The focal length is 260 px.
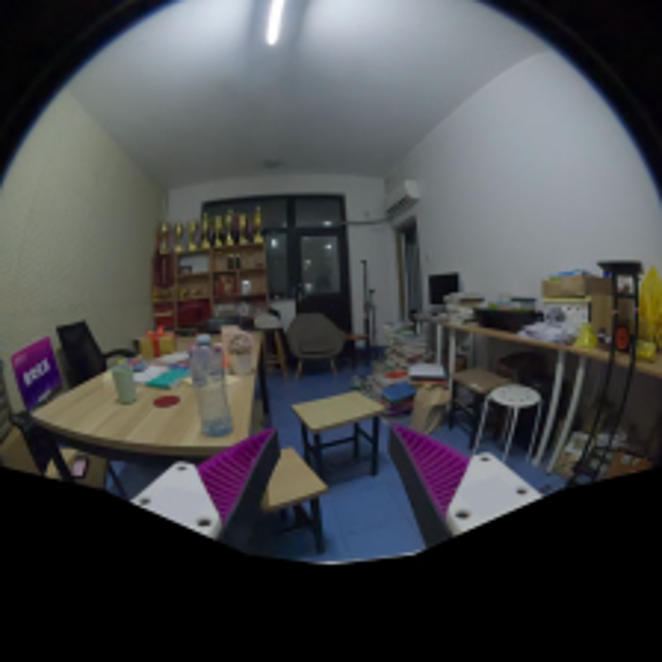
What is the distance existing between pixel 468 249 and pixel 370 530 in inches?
96.42

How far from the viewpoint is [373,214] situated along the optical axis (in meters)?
4.014

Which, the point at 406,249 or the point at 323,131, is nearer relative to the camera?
the point at 323,131

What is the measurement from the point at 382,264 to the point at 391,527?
3.879m

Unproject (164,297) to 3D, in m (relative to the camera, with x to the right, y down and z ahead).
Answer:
(-2.438, -0.471, 3.135)

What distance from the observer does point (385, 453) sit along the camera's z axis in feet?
5.095

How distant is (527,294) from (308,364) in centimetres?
318.6

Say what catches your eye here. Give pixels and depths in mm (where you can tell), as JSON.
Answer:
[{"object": "round table", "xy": [134, 409], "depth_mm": 553}, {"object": "low stool", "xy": [338, 412], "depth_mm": 1253}, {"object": "floor", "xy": [370, 503], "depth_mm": 1088}, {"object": "clear plastic-looking bottle", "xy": [211, 388]}]

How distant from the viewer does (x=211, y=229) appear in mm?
3238

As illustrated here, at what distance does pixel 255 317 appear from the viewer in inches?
125.99

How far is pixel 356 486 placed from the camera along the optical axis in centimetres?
125.0

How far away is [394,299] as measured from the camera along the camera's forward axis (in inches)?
169.10

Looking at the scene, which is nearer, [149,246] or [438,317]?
[438,317]

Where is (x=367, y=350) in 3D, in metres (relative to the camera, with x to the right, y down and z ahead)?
(0.538, 0.315, 3.914)

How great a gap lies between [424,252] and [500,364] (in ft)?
6.567

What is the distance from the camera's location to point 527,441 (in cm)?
131.2

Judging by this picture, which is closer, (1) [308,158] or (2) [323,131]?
(2) [323,131]

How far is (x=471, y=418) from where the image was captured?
1.869 meters
